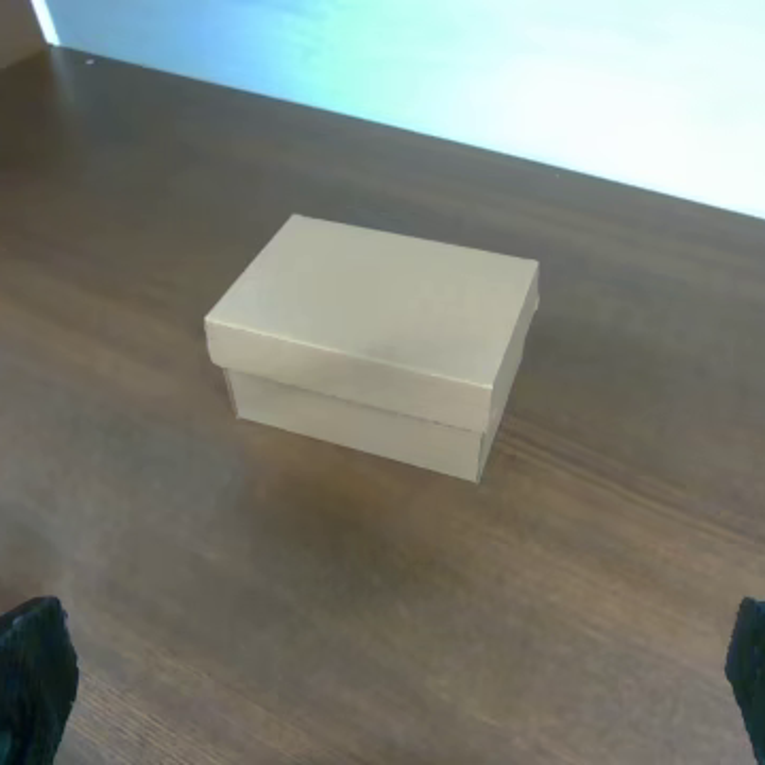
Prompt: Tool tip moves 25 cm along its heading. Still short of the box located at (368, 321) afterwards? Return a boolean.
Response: True

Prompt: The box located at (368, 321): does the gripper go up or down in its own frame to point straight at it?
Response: Down

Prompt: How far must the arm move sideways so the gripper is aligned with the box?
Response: Left 2.9 cm

